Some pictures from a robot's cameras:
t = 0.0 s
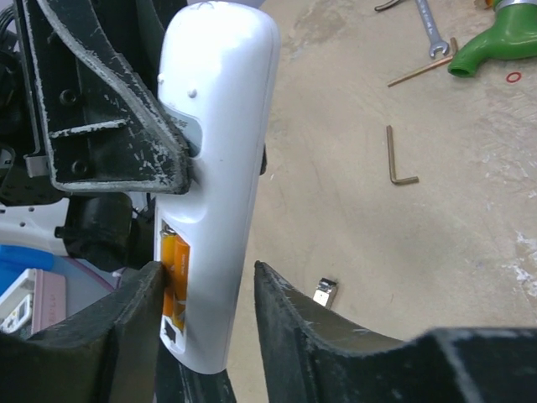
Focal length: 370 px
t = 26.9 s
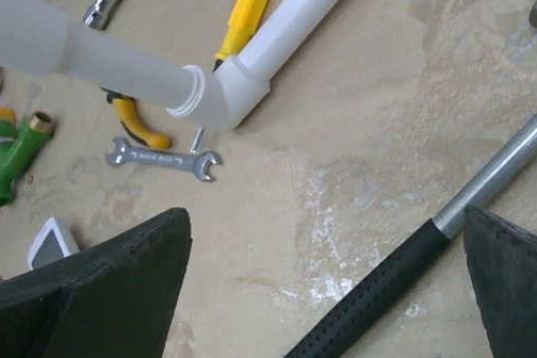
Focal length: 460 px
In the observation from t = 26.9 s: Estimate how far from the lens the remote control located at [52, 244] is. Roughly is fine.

0.37 metres.

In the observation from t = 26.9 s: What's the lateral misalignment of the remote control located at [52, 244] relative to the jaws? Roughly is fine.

Left by 0.22 metres.

